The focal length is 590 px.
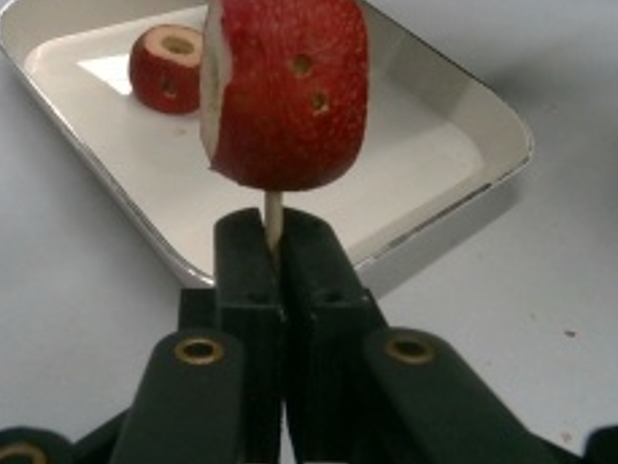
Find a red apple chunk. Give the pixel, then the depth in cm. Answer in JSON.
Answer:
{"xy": [287, 84], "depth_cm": 7.8}

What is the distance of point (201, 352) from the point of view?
71 millimetres

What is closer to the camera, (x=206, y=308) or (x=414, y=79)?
(x=206, y=308)

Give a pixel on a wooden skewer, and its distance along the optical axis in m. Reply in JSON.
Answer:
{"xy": [276, 217], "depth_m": 0.093}

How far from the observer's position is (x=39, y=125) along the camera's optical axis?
7.02 inches

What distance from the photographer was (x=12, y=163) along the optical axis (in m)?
0.164

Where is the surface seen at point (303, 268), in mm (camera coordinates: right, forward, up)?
(-1, 84, -5)

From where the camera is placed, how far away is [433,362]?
7.0 cm

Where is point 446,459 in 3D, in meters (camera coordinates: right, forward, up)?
(0.012, 0.056, -0.020)

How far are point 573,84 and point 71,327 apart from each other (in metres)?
0.258

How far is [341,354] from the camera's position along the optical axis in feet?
0.251

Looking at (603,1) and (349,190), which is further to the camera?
(603,1)

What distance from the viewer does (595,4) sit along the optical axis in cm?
37.7

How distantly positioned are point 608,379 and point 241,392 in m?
0.150

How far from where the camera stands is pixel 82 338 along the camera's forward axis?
0.136 metres

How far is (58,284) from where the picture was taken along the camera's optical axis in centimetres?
14.3

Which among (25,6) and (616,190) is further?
(616,190)

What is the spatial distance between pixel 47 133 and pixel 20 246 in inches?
1.85

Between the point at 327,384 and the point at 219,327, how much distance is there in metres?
0.016
